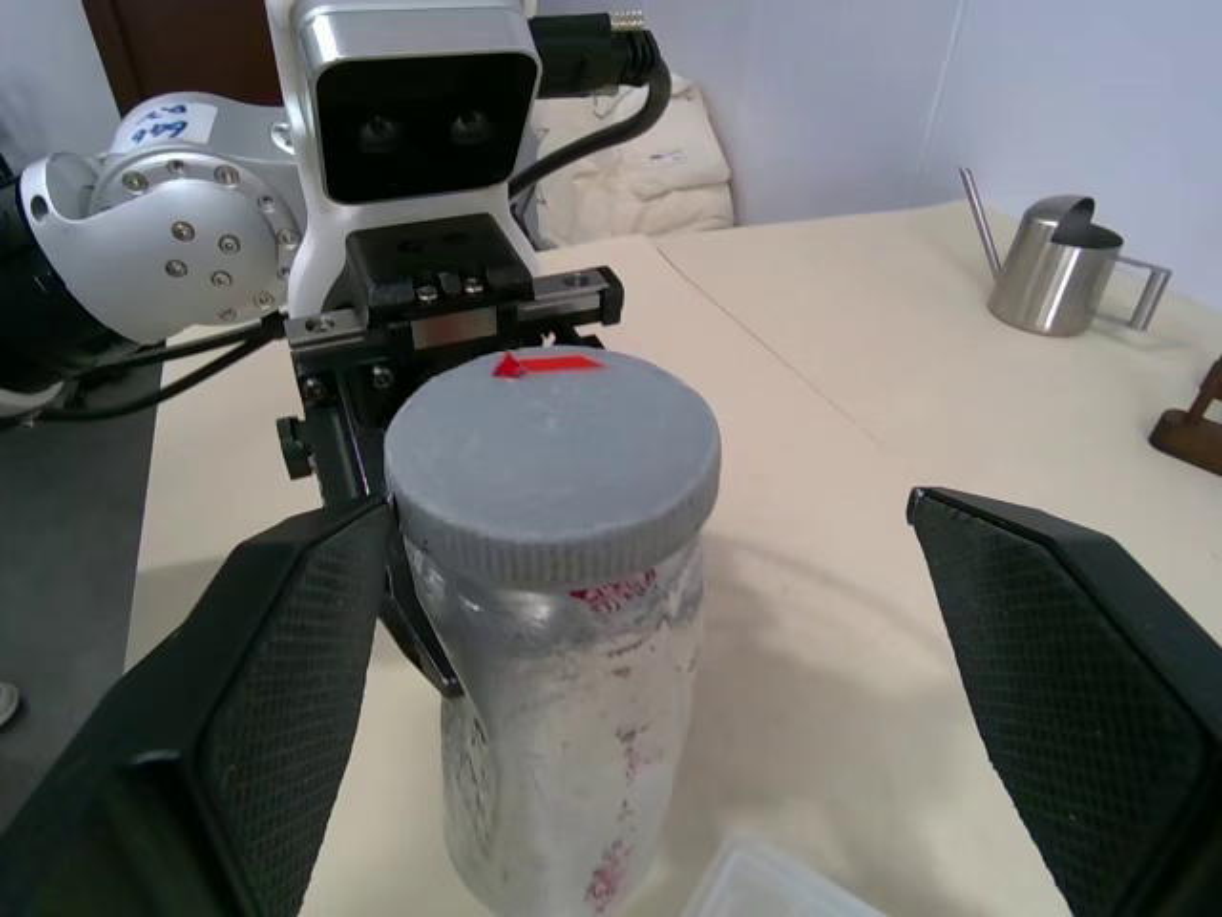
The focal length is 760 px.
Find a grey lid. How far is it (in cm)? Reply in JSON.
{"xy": [537, 478], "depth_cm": 10.2}
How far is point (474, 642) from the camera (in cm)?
11.1
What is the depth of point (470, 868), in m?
0.16
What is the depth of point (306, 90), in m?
0.13
